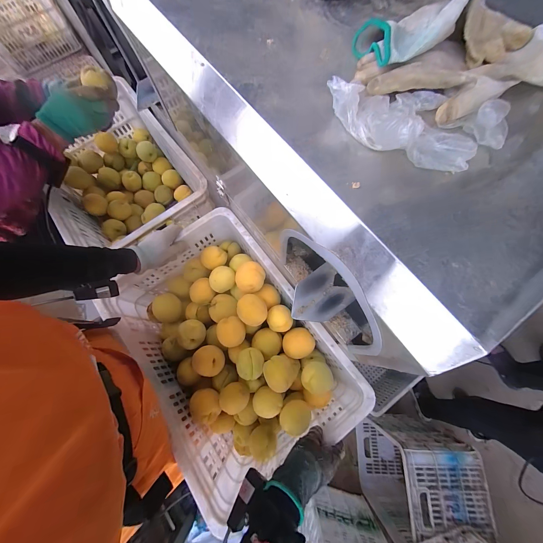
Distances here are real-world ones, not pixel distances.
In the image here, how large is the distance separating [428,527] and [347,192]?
1.18m

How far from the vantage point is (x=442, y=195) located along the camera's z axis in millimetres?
235

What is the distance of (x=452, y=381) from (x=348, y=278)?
1.88 meters

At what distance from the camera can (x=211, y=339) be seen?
59.4 cm

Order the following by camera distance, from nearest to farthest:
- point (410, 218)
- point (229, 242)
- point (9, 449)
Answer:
point (9, 449), point (410, 218), point (229, 242)

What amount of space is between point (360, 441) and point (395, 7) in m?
1.70

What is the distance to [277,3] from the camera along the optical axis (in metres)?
0.33

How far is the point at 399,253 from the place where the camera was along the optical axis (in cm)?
21.8

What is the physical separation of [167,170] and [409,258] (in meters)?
0.89

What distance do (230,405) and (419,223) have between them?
1.709 feet

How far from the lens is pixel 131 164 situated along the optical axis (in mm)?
856

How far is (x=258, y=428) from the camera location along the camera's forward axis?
55.4 cm

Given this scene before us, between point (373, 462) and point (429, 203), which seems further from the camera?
point (373, 462)

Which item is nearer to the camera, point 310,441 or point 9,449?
point 9,449

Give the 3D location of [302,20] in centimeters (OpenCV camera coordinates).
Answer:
(4.1, -33.2, 31.7)

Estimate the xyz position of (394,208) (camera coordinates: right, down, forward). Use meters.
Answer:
(0.119, -0.061, 0.232)

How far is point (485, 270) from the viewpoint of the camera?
8.29 inches

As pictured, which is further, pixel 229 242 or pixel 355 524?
pixel 355 524

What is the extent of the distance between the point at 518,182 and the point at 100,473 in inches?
18.97

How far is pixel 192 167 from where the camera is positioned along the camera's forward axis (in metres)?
0.61

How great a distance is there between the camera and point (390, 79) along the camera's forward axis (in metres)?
0.26

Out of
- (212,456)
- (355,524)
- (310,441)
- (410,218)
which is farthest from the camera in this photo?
(355,524)

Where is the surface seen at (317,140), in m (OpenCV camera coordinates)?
(0.051, -0.145, 0.263)
